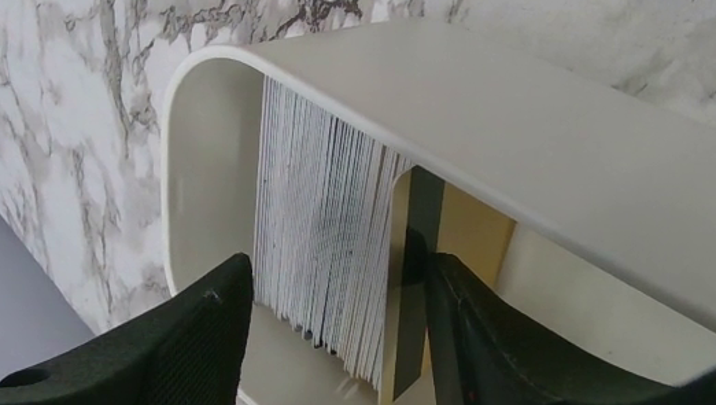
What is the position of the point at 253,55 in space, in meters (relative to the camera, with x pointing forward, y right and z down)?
(0.124, -0.022, -0.031)

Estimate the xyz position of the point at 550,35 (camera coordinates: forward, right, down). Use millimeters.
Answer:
(160, 53, -46)

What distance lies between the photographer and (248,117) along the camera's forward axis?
16.5 centimetres

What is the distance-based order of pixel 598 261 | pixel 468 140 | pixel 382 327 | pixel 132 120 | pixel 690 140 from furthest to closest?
pixel 132 120, pixel 382 327, pixel 690 140, pixel 468 140, pixel 598 261

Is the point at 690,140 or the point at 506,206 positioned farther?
the point at 690,140

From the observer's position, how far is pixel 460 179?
0.099 meters

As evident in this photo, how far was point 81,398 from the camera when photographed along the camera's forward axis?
62mm

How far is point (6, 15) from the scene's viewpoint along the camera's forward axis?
38.4 centimetres

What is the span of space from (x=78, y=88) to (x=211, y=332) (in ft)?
0.966

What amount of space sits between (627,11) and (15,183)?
1.565 ft

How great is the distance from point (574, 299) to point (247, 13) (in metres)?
0.161

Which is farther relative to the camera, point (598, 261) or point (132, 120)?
point (132, 120)

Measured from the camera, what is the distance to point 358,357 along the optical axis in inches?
6.63

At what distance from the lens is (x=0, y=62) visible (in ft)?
1.359

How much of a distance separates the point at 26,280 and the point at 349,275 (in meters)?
0.495

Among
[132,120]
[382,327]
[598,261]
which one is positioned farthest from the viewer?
[132,120]

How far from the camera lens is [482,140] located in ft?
0.361

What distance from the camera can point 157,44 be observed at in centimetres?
28.3

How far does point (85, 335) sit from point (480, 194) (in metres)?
0.489

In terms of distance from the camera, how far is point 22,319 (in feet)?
1.700

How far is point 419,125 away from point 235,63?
60 mm

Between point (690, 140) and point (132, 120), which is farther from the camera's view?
point (132, 120)

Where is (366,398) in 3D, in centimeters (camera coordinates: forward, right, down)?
(17.4, 0.3, 5.7)
